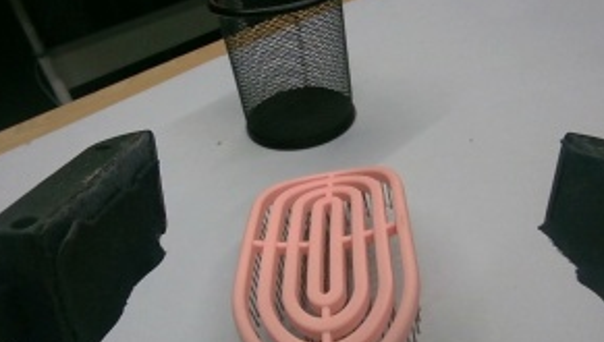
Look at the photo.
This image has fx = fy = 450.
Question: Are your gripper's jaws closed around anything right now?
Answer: No, they're open and empty.

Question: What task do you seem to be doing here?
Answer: I seem to be reaching to pick up the pink slotted item, perhaps to put it in the black mesh cup.

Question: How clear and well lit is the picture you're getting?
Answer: The picture is rather soft and grainy, with dim, even light on the table and a dark background.

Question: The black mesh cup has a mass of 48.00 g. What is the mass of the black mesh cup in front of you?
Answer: The black mesh cup has a mass of 48.00 g.

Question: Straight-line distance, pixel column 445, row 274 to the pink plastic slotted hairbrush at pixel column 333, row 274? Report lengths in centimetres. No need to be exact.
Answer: 7 centimeters

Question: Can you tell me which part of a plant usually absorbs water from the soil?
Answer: The roots

